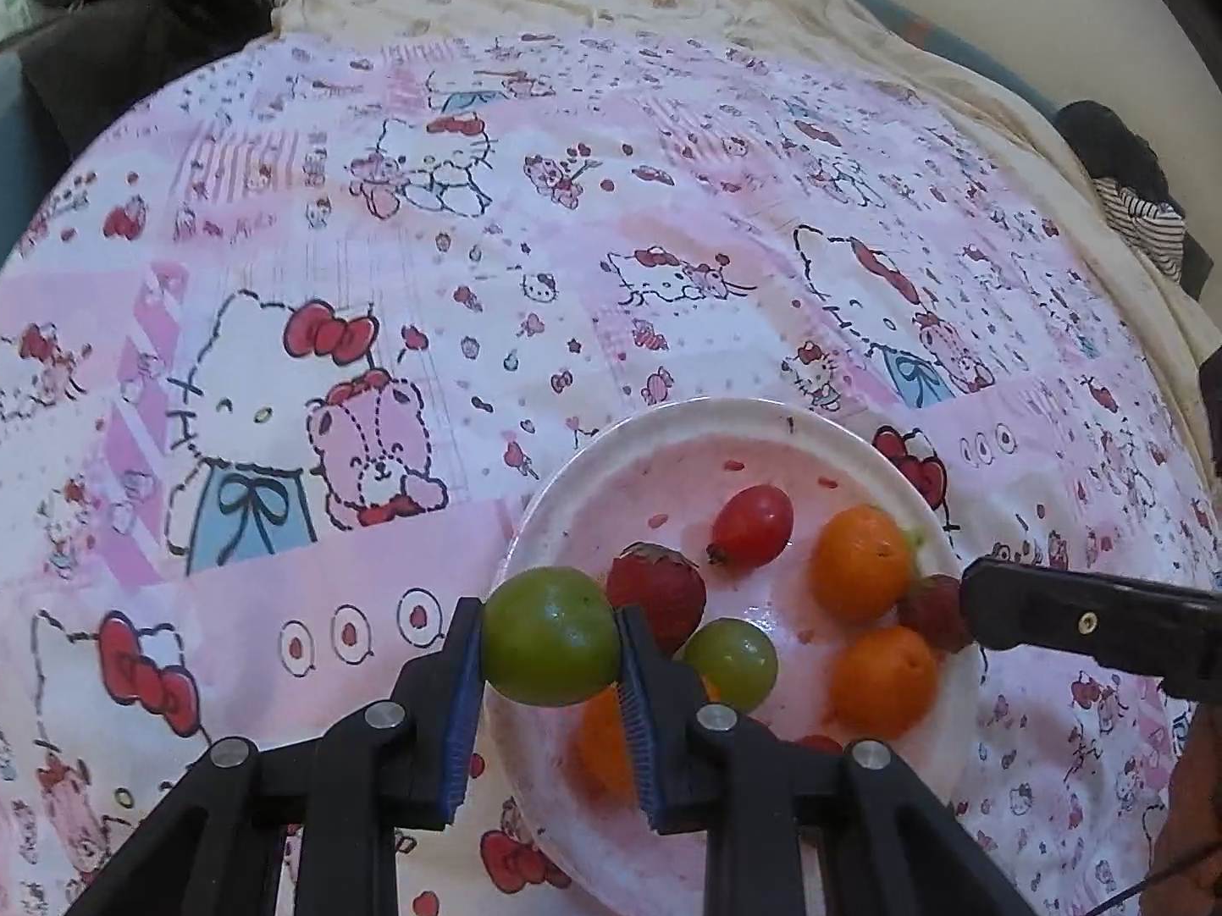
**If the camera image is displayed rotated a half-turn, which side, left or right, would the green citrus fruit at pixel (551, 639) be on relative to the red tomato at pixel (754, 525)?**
right

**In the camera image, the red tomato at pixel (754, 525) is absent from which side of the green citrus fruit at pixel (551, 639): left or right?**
left

